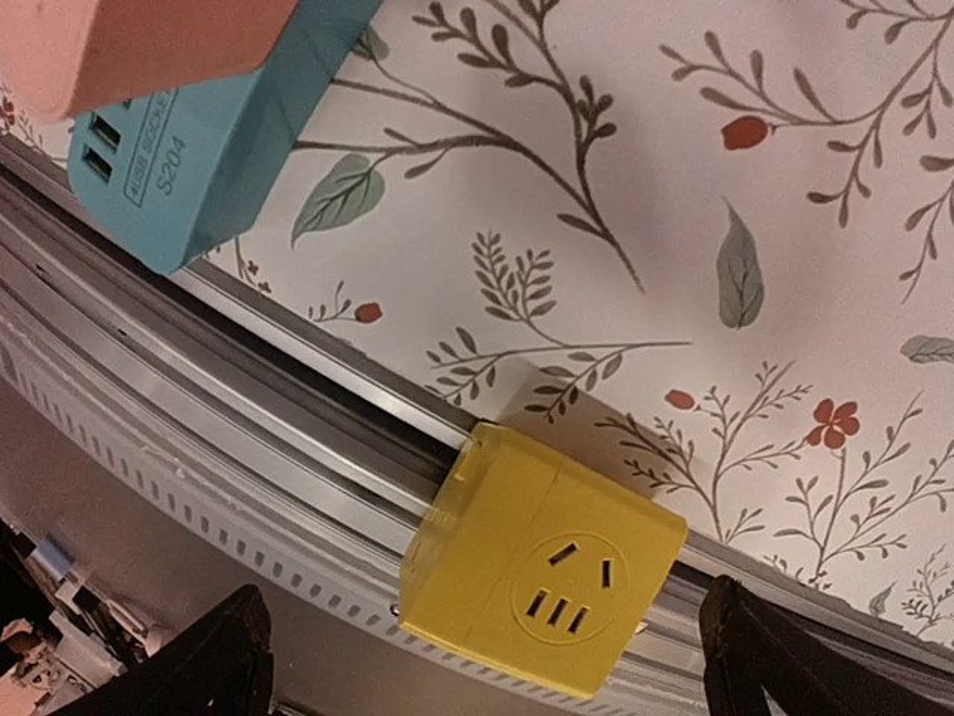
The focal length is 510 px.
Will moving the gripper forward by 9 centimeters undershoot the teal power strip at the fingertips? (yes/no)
No
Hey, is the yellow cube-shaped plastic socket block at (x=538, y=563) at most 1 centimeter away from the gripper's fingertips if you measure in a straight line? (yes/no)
No
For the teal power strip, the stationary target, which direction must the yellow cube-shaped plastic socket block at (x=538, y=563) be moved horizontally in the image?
Left
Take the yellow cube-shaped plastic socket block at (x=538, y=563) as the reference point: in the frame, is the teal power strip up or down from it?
Up
